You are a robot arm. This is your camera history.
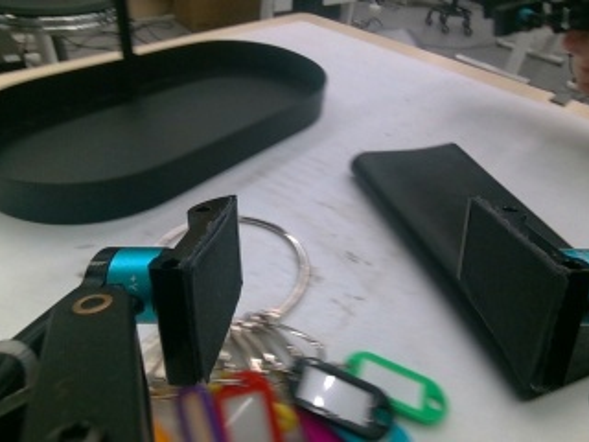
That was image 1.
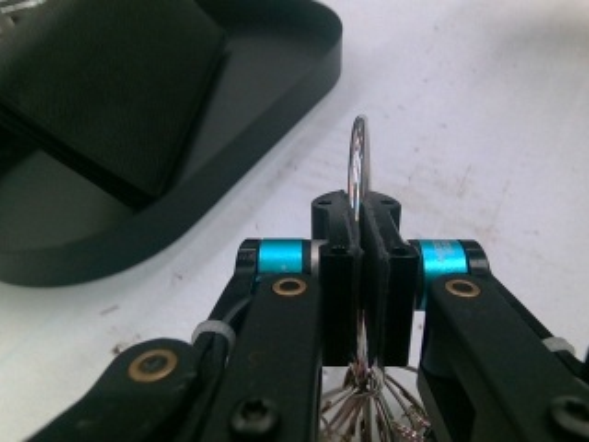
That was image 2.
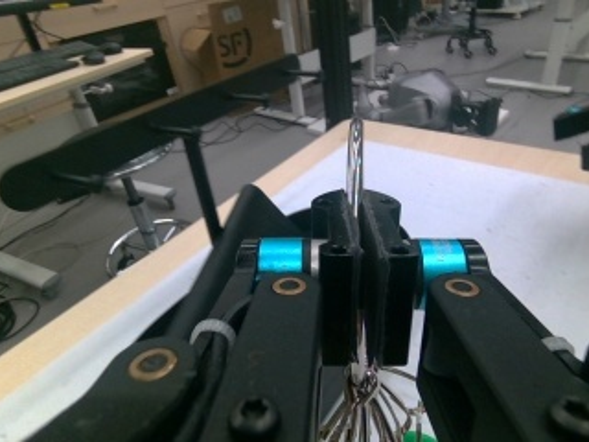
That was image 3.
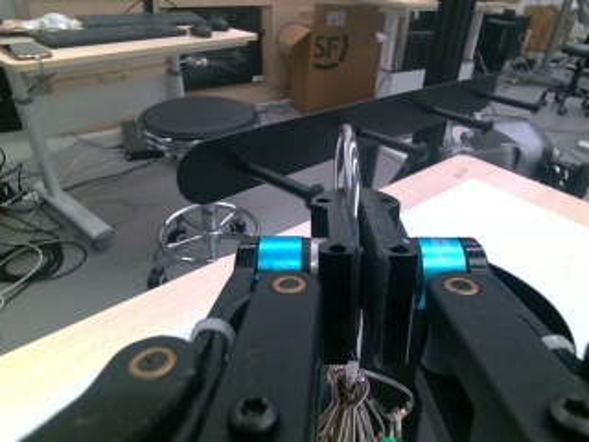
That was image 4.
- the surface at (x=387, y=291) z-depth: 7.9 cm
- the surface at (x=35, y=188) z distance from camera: 160.7 cm
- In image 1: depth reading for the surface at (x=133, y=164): 29.0 cm
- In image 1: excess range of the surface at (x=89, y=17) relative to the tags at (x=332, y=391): 80.5 cm
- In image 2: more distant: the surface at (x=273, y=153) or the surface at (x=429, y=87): the surface at (x=429, y=87)
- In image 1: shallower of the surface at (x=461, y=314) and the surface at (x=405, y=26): the surface at (x=461, y=314)
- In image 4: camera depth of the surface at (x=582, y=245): 42.8 cm
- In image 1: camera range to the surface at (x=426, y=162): 29.8 cm
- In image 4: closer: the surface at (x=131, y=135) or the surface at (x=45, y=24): the surface at (x=45, y=24)
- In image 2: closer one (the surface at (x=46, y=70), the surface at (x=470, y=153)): the surface at (x=46, y=70)
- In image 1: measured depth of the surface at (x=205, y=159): 26.9 cm
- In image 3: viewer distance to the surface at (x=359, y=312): 8.8 cm
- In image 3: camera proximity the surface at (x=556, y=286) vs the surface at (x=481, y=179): the surface at (x=556, y=286)
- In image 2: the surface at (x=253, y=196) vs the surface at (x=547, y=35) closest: the surface at (x=253, y=196)
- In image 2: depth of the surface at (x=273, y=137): 24.8 cm
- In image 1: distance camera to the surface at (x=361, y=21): 293.9 cm
